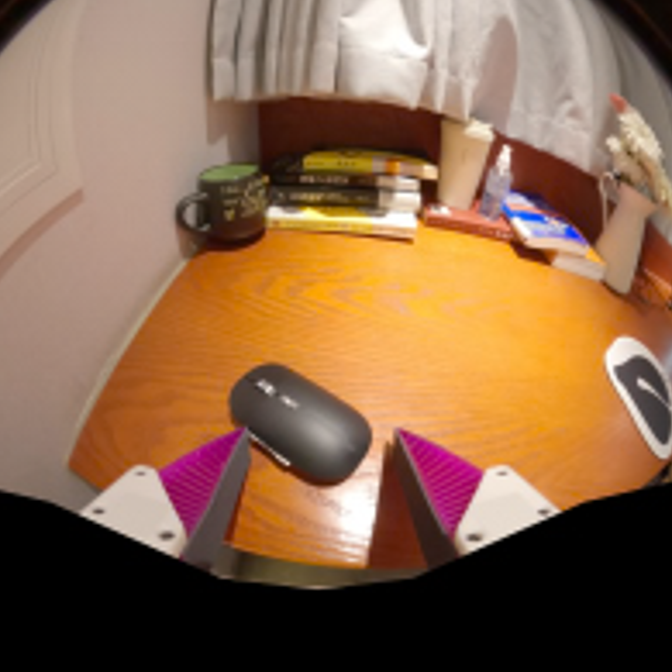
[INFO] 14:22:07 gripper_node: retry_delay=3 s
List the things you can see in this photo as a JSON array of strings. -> ["computer mouse", "wooden table", "dark mug", "stack of books", "blue book", "clear bottle", "pale cup-like container", "vase with flowers", "curtain", "black and white object", "gripper jaws"]
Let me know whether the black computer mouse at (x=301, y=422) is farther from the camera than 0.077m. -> yes
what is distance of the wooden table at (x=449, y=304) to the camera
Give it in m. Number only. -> 0.317
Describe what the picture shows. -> A gripper with two magenta-lined jaws reaches toward a dark computer mouse on a wooden table, with a mug, books, a bottle and a vase of flowers along the back.
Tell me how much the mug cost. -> Can't tell from a photo.
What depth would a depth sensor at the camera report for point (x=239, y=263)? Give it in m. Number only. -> 0.353
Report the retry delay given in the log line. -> The retry delay is 3 s.
